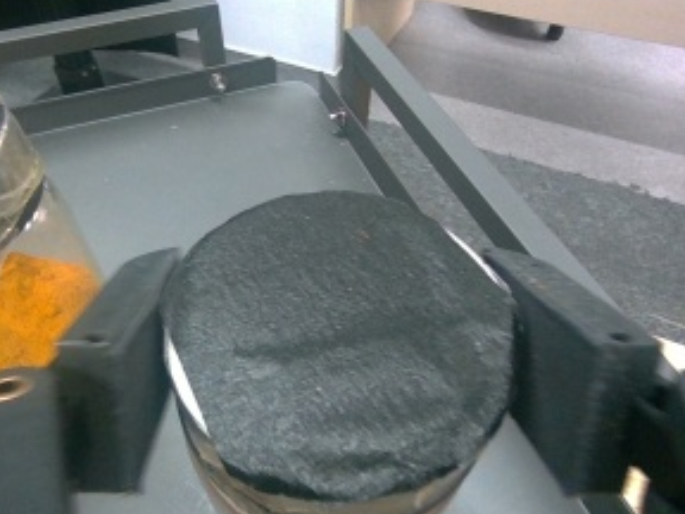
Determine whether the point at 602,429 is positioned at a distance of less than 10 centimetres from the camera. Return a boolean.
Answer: true
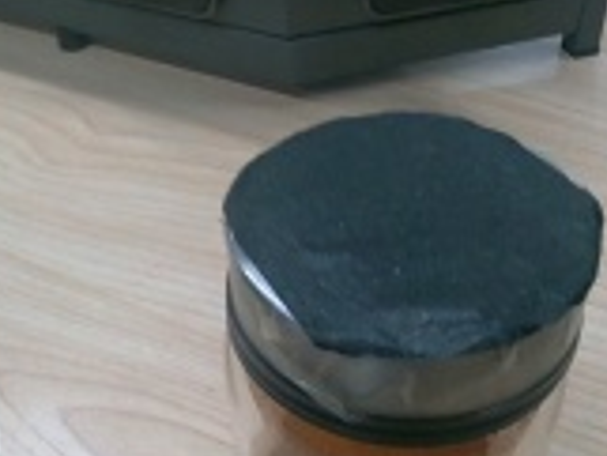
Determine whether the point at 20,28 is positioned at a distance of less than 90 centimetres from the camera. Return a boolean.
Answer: true
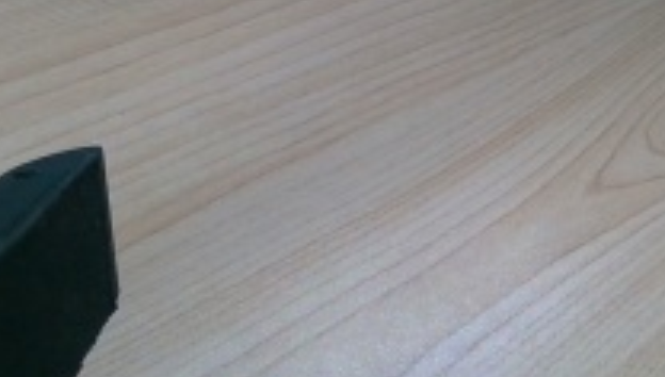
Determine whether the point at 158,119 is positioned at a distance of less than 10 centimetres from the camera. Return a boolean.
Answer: false
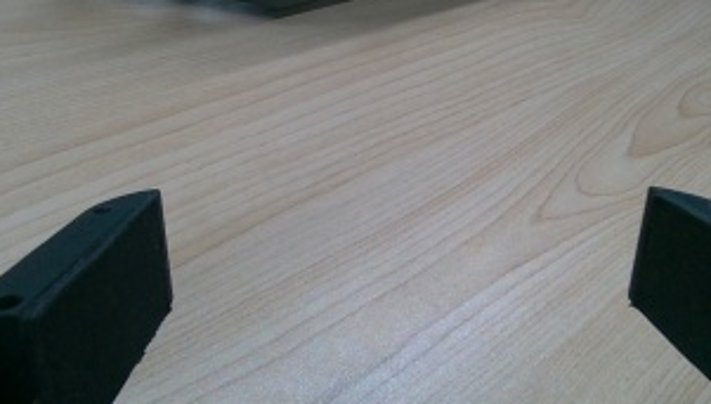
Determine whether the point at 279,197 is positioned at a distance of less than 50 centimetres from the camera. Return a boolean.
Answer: true
